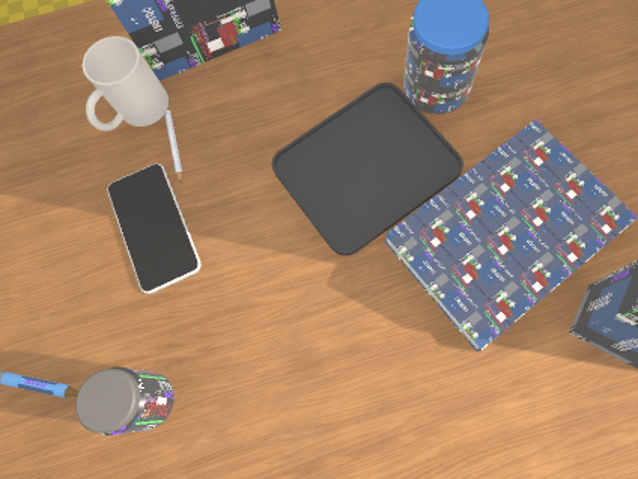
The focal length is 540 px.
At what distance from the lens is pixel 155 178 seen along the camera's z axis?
27.70 inches

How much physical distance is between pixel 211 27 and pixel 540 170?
1.503 ft

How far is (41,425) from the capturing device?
0.64 meters

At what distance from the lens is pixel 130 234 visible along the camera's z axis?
68.5 centimetres

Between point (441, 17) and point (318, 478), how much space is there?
0.52 metres

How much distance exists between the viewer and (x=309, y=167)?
69.4cm

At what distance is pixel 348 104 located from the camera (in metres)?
0.71

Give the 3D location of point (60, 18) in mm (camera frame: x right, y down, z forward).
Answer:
(-384, -329, 801)

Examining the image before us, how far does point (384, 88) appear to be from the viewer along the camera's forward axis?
0.72 m

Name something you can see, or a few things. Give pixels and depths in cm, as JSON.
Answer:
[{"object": "tray", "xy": [366, 167], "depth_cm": 68.7}, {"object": "mug", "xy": [127, 94], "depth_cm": 66.2}, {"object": "phone", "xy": [154, 228], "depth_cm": 68.4}]

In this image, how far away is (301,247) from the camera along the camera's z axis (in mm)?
669

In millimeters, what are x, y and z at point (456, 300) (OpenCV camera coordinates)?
(155, 68, 607)

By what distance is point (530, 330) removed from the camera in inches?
24.29
